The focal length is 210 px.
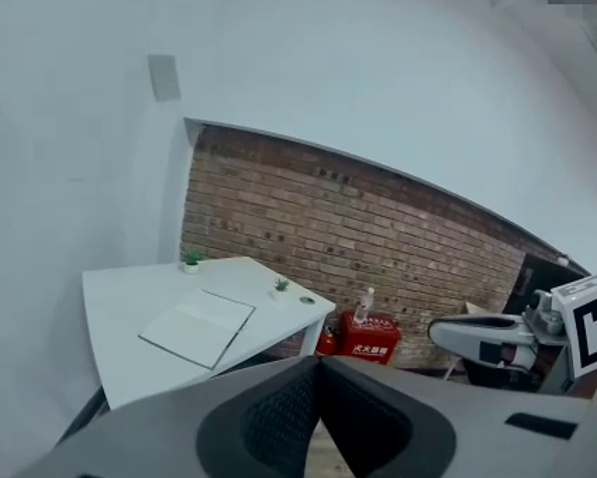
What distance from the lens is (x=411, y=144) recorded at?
38.28 inches

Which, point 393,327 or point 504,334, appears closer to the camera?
point 504,334

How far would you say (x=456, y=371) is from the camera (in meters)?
1.405

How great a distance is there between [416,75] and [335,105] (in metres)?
0.493

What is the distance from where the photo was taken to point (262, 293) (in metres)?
0.828

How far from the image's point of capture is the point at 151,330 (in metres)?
0.472

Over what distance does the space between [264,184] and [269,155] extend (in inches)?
6.23

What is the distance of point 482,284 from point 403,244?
2.833ft

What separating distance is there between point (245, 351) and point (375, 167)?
1.124 m

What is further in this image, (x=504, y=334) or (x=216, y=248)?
(x=216, y=248)

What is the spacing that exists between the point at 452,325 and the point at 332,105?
1.066 metres

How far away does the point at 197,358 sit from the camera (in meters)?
0.437

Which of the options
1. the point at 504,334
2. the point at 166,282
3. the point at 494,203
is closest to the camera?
the point at 504,334

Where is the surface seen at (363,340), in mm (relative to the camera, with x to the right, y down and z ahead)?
(379, 603, 1135)

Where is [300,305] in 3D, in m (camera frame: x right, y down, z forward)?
(0.005, 0.261, 0.812)

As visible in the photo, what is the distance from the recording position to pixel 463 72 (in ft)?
2.776

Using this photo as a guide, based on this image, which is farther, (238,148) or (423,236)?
(423,236)

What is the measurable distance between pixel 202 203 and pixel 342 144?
2.725 ft

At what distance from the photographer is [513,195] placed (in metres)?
1.018

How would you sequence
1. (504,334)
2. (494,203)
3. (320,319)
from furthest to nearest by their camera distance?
(494,203)
(320,319)
(504,334)

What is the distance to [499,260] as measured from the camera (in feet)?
4.201

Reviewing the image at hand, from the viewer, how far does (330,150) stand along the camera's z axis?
102.8 centimetres

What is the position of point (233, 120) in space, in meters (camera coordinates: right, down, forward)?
(-0.324, -0.572, 0.954)
